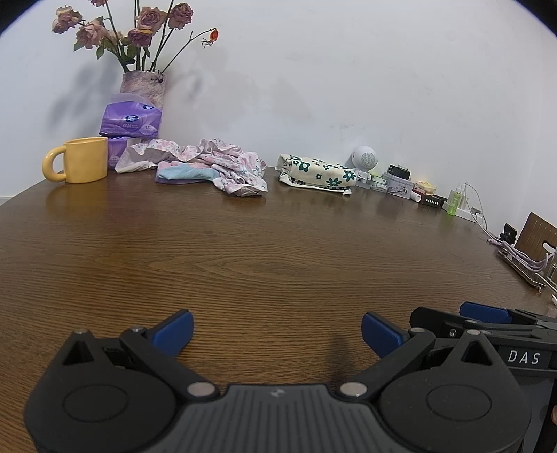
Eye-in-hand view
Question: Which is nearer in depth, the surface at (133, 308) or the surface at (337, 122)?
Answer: surface at (133, 308)

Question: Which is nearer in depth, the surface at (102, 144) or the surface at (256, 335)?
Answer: surface at (256, 335)

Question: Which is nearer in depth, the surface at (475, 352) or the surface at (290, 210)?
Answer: surface at (475, 352)

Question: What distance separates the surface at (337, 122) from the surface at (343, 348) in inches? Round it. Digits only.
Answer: 30

